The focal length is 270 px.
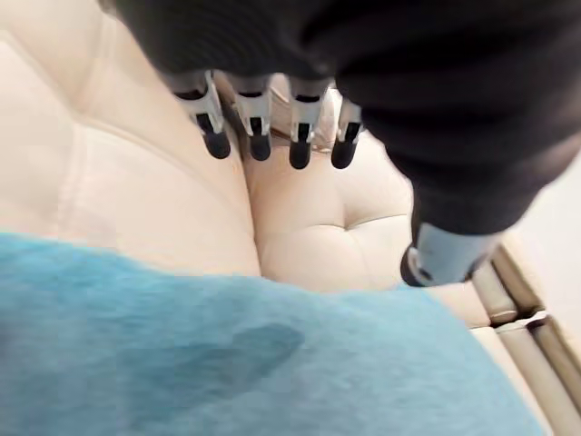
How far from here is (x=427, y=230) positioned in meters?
0.075

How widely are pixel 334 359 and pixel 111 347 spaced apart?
0.263ft

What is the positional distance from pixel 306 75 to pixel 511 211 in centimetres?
5.9

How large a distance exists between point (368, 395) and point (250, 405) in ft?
0.141

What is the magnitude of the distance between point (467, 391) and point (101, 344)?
0.144 metres

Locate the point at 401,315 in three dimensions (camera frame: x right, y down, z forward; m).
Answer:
(0.051, 0.043, 0.134)

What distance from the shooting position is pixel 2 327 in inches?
3.57

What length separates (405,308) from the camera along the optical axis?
13.9 cm

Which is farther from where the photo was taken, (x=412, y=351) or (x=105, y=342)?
(x=412, y=351)

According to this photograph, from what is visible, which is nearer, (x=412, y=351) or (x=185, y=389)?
(x=185, y=389)

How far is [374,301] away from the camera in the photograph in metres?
0.137

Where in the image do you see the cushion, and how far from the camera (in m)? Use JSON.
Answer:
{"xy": [228, 355], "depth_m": 0.099}

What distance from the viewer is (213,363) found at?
0.097 m

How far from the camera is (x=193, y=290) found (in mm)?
113

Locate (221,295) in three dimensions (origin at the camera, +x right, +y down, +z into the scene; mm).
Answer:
(-31, 28, 113)

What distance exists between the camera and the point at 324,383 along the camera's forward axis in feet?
0.328

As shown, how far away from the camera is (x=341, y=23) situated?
4.6 centimetres

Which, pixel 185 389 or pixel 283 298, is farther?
pixel 283 298
